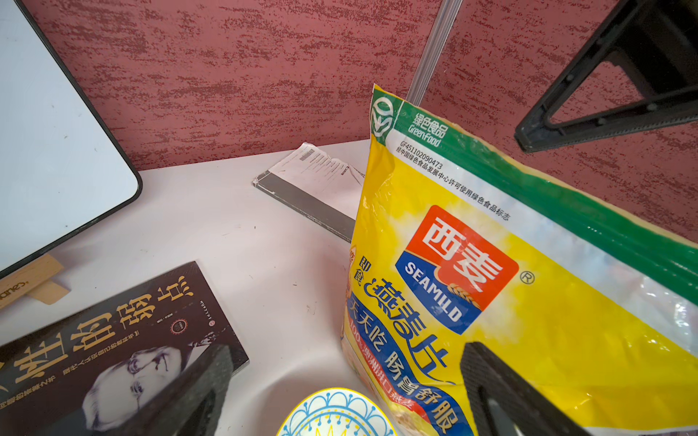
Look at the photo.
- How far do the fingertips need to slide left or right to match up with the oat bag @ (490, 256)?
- 0.080 meters to the right, approximately.
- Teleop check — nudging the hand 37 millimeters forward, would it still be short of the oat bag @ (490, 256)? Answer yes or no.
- yes
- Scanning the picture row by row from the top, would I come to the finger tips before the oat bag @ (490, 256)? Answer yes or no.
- No.
